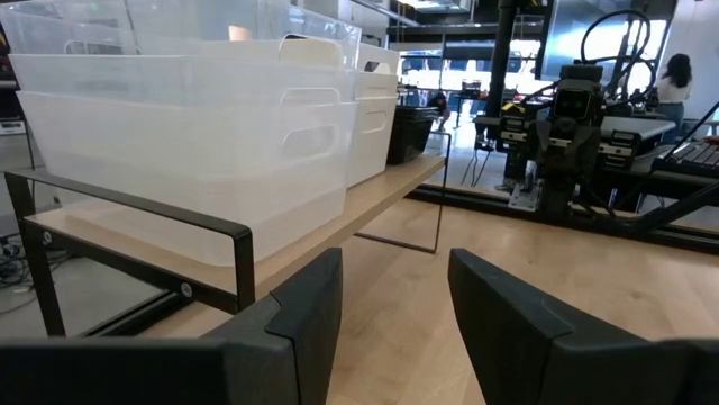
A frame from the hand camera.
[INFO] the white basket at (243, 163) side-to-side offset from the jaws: Left by 6.7 centimeters.
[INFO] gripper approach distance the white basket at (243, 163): 7.4 centimeters.
